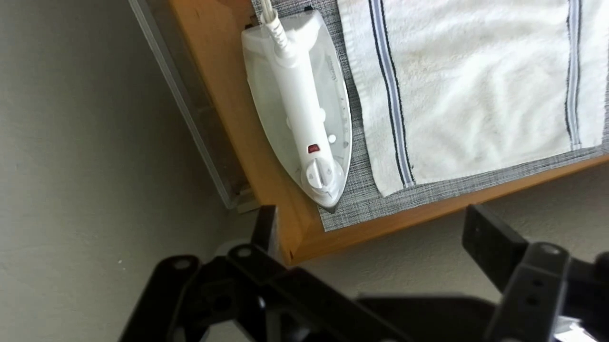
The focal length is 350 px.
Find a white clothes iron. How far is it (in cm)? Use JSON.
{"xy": [292, 65], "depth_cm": 31.3}
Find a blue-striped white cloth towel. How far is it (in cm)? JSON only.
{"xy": [478, 70], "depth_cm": 43.6}
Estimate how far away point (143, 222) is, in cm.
63.8
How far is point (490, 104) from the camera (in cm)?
45.1
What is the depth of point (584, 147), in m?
0.48
